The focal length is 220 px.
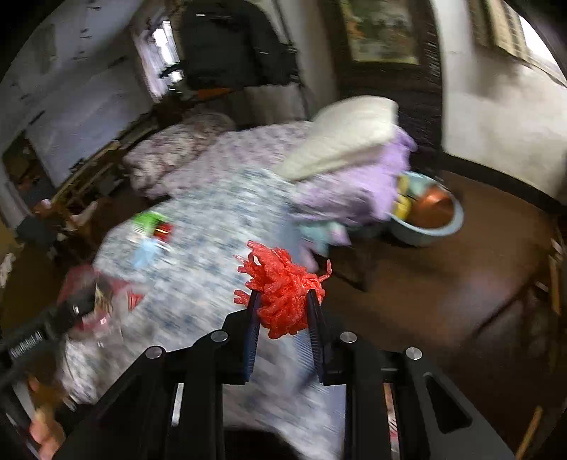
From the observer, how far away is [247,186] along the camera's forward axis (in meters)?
0.44

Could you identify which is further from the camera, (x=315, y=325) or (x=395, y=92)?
(x=395, y=92)

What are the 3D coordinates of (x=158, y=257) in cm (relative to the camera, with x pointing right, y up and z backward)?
(-23.6, -3.0, -36.1)

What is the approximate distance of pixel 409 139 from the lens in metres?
0.78

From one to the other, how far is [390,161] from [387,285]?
437 millimetres

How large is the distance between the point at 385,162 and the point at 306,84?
0.98 metres

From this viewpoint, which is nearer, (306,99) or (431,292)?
(431,292)

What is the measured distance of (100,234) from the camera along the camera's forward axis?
4.558ft

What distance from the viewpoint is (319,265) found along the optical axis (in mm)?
869

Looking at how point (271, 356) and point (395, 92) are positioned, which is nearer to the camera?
point (271, 356)

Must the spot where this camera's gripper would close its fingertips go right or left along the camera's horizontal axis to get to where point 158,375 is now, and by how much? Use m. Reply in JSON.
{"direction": "left", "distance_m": 0.043}

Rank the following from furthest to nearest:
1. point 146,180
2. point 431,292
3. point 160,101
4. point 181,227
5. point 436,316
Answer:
point 160,101 → point 146,180 → point 431,292 → point 436,316 → point 181,227

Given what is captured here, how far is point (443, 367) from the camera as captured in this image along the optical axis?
1.535 ft

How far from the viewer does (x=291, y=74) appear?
0.95 metres

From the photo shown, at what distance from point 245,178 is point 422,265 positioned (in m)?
0.73

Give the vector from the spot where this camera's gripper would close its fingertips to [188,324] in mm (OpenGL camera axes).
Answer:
(-125, -71, -117)

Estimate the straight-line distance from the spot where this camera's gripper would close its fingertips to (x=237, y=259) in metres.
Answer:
0.19

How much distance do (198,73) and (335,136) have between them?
0.77 meters

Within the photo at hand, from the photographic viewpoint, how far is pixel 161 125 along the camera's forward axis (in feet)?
8.76

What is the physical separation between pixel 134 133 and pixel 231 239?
3.57 meters

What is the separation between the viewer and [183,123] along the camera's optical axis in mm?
1387

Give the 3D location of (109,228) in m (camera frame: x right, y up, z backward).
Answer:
(-1.756, 0.125, -1.670)

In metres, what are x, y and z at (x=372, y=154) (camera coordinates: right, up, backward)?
(0.213, 0.209, -0.468)

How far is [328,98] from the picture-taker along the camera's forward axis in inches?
44.38

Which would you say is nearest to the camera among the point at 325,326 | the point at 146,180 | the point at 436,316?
the point at 325,326

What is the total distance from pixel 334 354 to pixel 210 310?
0.22 metres

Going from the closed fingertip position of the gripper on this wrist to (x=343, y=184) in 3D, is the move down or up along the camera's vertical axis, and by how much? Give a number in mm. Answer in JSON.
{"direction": "up", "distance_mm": 163}
